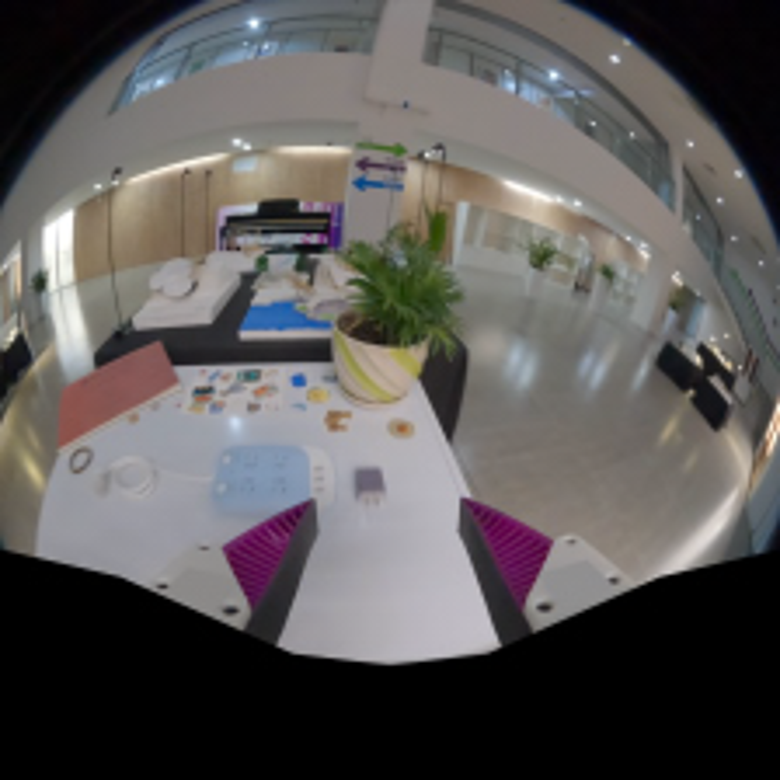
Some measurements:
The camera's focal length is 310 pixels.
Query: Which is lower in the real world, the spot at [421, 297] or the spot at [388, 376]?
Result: the spot at [388, 376]
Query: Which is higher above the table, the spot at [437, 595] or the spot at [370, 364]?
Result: the spot at [370, 364]
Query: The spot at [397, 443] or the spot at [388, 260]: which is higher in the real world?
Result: the spot at [388, 260]
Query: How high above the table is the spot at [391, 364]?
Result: 12.4 centimeters
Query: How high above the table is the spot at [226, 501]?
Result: 2.6 centimeters
